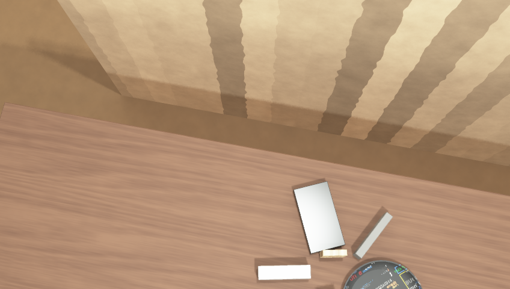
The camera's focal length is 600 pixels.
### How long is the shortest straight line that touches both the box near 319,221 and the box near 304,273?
Approx. 2.1 centimetres

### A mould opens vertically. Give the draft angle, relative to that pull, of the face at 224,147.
Approx. 90°

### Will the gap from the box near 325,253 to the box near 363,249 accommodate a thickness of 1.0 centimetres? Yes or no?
Yes

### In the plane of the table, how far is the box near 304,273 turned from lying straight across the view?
Approx. 1°

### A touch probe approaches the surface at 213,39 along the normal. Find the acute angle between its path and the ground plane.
Approx. 0°

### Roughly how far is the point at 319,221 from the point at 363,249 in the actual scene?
Approx. 9.5 centimetres

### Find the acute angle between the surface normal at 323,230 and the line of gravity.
Approx. 0°

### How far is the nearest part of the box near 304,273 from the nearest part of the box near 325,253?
Approx. 2.6 centimetres

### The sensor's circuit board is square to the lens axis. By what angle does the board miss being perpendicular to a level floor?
Approx. 76°

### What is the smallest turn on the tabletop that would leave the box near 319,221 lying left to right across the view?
Approx. 76°

